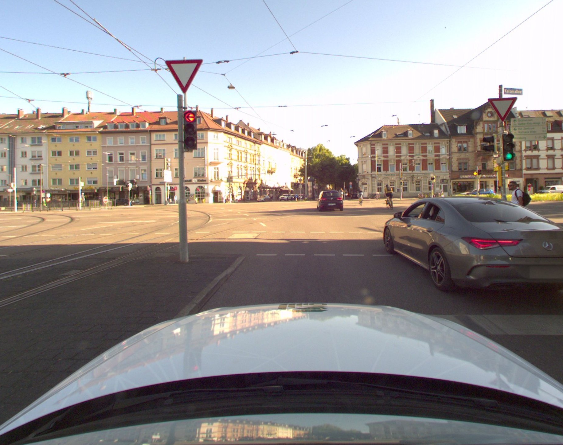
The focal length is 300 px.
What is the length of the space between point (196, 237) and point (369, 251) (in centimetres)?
542

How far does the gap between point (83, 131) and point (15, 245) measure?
60.5m

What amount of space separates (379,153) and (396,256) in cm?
5329

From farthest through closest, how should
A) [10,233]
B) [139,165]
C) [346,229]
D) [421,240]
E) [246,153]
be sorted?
[246,153], [139,165], [10,233], [346,229], [421,240]

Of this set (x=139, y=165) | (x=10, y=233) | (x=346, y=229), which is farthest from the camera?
(x=139, y=165)

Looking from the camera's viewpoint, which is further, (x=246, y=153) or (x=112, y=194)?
(x=246, y=153)

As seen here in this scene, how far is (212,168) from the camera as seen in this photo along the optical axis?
2295 inches

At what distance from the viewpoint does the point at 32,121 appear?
63.2 metres

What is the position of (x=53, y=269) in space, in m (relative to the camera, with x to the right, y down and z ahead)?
(-4.43, 0.86, 6.25)

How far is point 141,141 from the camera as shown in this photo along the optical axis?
5898 centimetres

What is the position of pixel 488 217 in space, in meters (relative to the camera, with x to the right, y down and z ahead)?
(2.92, -0.07, 4.02)

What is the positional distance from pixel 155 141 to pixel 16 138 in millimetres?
27592

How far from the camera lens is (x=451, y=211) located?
179 inches

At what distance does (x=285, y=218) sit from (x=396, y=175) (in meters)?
46.0

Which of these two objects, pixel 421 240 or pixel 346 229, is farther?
pixel 346 229

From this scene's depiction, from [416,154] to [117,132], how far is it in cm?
5807

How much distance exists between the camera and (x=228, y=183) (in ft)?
202

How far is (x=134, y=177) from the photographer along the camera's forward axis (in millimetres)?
59594

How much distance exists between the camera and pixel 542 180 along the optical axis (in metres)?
53.4

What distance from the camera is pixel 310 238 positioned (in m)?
9.46

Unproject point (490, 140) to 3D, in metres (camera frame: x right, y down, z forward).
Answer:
(6.39, -2.46, 8.49)

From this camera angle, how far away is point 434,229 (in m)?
4.66

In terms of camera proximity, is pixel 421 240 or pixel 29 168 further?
pixel 29 168
